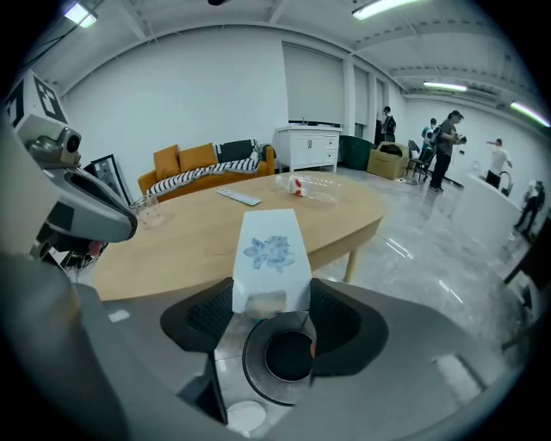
hey which is further back, the surface at 170,214 or the surface at 184,134
The surface at 184,134.
Need depth of the surface at 333,171 from the camera.
Approximately 223.9 cm.
Which is the more distant of the carton @ 269,250 and the surface at 222,176?
The surface at 222,176.
How far does the camera sit from the surface at 299,183?
Approximately 37.9 cm.
Estimate the distance that separates the surface at 333,171 and the carton @ 269,250.
Approximately 256.4 cm.
Can you tell how far the surface at 326,150 is from the camera?
Approximately 195.3 cm.
